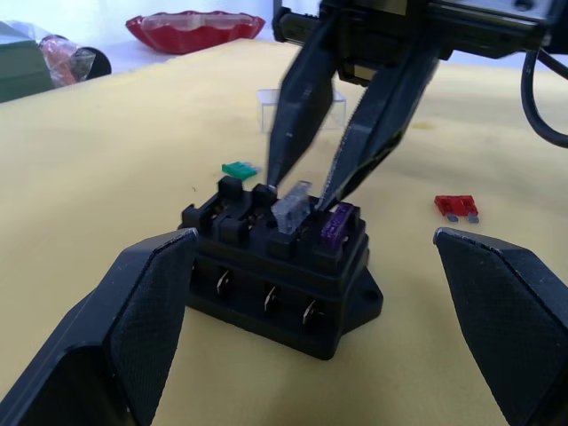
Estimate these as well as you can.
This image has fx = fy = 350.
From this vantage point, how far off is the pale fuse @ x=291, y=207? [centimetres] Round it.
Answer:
Approx. 12 cm
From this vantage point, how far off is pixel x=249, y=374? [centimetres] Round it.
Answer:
Approx. 12 cm
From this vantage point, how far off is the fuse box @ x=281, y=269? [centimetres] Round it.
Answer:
Approx. 12 cm
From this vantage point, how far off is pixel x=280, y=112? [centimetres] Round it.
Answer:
Approx. 13 cm
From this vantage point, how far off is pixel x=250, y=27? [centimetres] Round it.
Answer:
Approx. 67 cm
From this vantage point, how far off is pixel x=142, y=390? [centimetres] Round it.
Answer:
Approx. 7 cm
